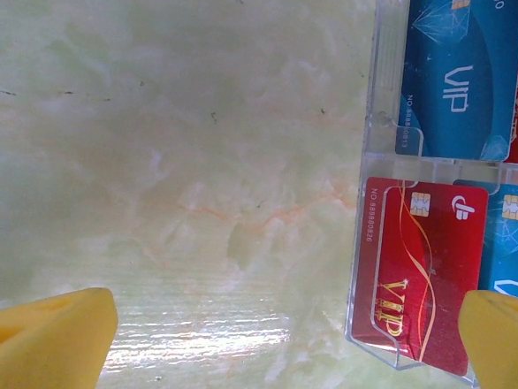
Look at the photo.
For the jaws to reach the blue card at [466, 18], they need to travel 0.081 m right, 0.059 m up and 0.106 m forward.
Depth-wise, along the approach, the red card at [433, 221] lies in front of the fingers by 0.063 m.
The TCP must translate sideways to align with the red card at [433, 221], by 0.068 m right.
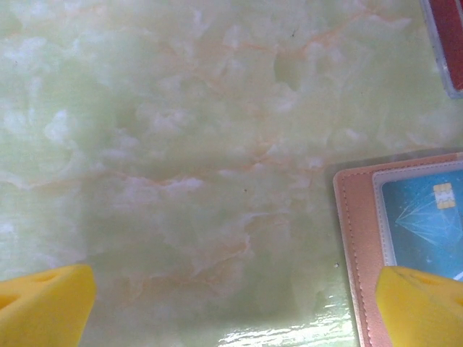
Depth-wise, along the approach, the blue VIP credit card lies in front of the fingers by 0.035 m.
The TCP must translate sideways to align with the blue VIP credit card, by 0.083 m right.
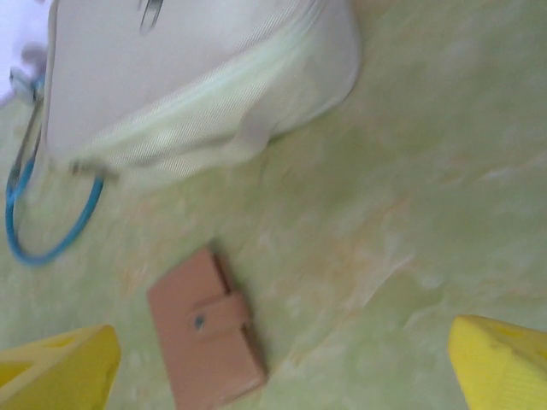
Depth-wise, along the approach, the tan card holder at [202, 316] lies in front of the fingers by 0.116 m.
The TCP must translate sideways to align with the tan card holder, by 0.055 m left.
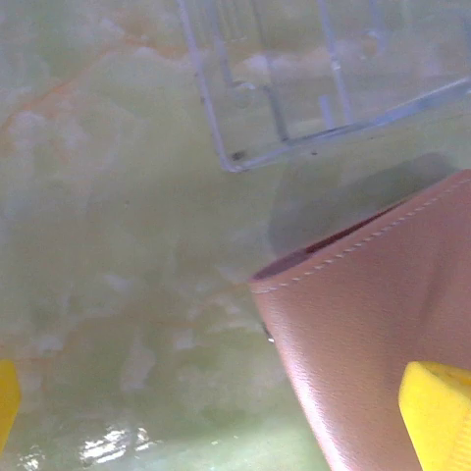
Depth-wise, along the approach, the tan card holder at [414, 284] lies in front of the fingers by 0.015 m.
The TCP must translate sideways to align with the tan card holder, by 0.054 m right.
